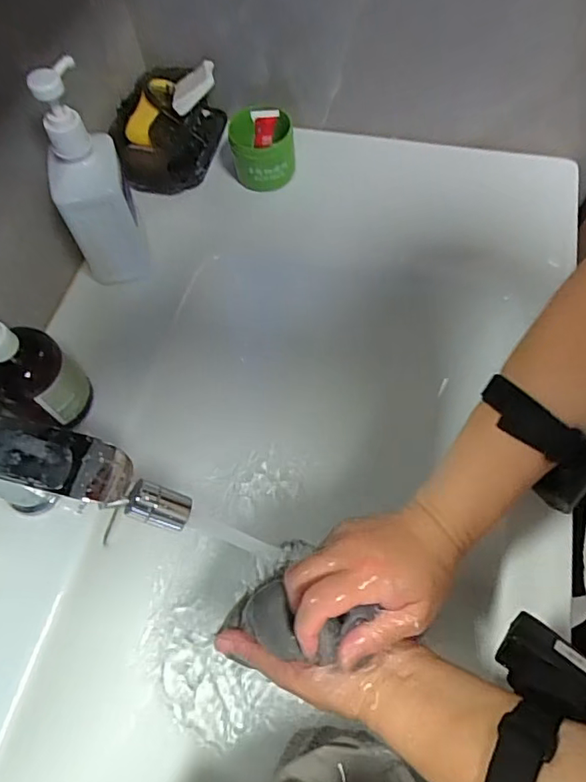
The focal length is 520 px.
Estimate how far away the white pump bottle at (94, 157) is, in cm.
48.5
